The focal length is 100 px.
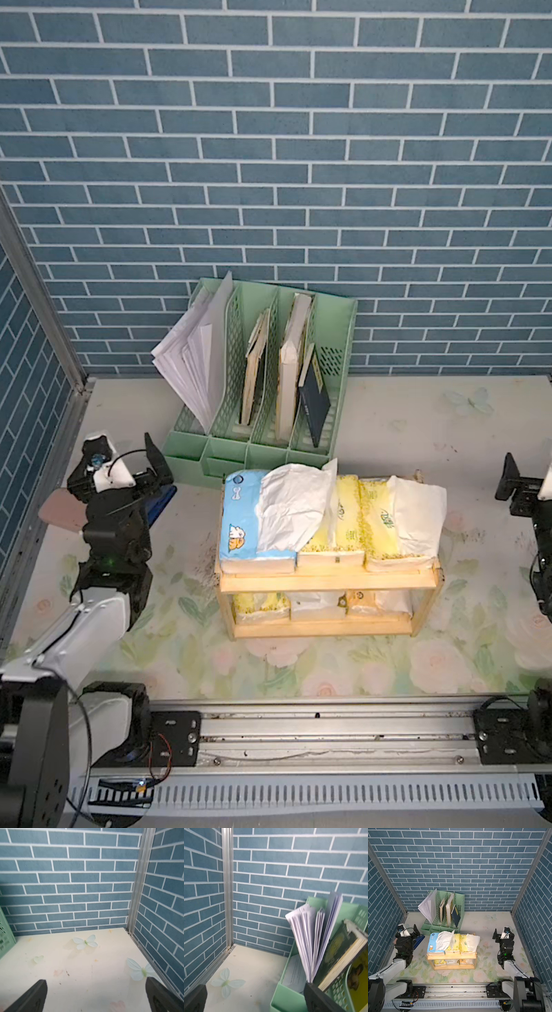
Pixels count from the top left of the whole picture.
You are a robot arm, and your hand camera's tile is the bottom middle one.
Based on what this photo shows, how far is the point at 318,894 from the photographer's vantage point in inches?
17.58

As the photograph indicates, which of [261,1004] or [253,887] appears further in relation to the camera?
[253,887]

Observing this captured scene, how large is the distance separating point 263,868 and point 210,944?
0.382 metres

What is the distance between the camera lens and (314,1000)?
0.079 metres

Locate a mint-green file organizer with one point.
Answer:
[289, 1000]

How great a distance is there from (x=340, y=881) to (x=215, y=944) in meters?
0.559

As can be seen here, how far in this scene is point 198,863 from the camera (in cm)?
29.6

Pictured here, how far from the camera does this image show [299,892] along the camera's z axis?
17.82 inches

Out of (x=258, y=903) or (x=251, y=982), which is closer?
(x=251, y=982)

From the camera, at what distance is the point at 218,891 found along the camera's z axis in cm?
40.9

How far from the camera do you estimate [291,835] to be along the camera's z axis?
39.8 cm

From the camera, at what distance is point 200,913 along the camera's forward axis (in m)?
0.325

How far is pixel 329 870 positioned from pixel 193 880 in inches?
18.14

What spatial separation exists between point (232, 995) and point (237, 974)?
0.262 ft

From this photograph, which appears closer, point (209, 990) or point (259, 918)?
point (209, 990)

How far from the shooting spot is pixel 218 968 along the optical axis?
364 mm

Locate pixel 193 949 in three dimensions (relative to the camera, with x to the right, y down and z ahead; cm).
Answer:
(-29.4, 9.7, 31.3)

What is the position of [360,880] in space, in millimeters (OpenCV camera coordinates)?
(276, -122, 425)
